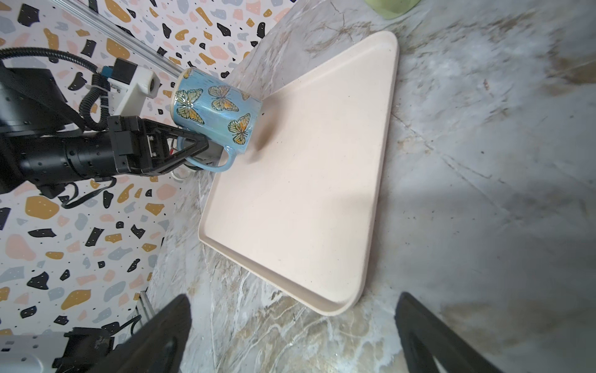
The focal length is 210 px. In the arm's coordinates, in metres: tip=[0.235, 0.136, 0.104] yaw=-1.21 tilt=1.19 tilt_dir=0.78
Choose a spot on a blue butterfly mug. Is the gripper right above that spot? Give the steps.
Blue butterfly mug: at (216, 110)
Going straight down, the gripper lands at: (385, 312)
Error right in the image ≈ -0.142 m
Error up in the image ≈ 0.227 m
Image right, in the arm's axes = (cos(yaw), sin(yaw)) = (cos(-1.21), sin(-1.21)) = (0.353, -0.936)
Image up, in the arm's axes = (-sin(yaw), cos(yaw)) = (0.936, 0.353)
Move = error right × image right + error up × image up = -0.142 × (0.353, -0.936) + 0.227 × (0.936, 0.353) = (0.162, 0.213) m
New position = tip + move = (0.235, 0.136) + (0.162, 0.213) = (0.397, 0.349) m
Distance to move = √(0.162² + 0.213²) = 0.268 m
Lined up (within 0.02 m)? 0.268 ≥ 0.02, so no
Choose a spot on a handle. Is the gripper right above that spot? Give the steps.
Handle: at (218, 168)
Going straight down, the gripper lands at: (385, 312)
Error right in the image ≈ -0.211 m
Error up in the image ≈ 0.192 m
Image right, in the arm's axes = (cos(yaw), sin(yaw)) = (cos(-1.21), sin(-1.21)) = (0.353, -0.936)
Image up, in the arm's axes = (-sin(yaw), cos(yaw)) = (0.936, 0.353)
Move = error right × image right + error up × image up = -0.211 × (0.353, -0.936) + 0.192 × (0.936, 0.353) = (0.105, 0.265) m
New position = tip + move = (0.235, 0.136) + (0.105, 0.265) = (0.340, 0.401) m
Distance to move = √(0.105² + 0.265²) = 0.285 m
Lined up (within 0.02 m)? 0.285 ≥ 0.02, so no
